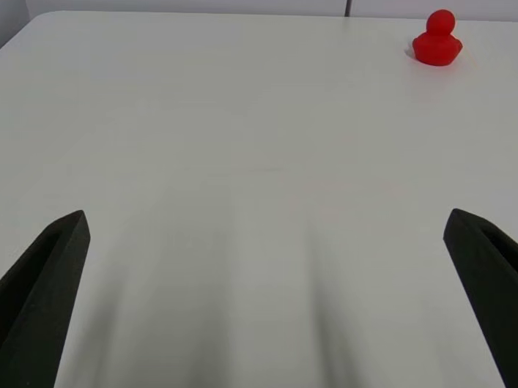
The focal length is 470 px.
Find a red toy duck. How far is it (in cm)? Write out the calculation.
Position in the image: (437, 47)
Endpoints: (426, 31), (459, 52)
Apparent span = √((459 − 426)² + (52 − 31)²) = 39 px
Actual span ≈ 3.8 cm
Distance from the camera = focal length × actual span ÷ apparent span = 470 × 3.8 ÷ 39 = 45.8 cm
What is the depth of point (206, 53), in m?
0.483
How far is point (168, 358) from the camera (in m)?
0.211
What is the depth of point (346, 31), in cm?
53.7
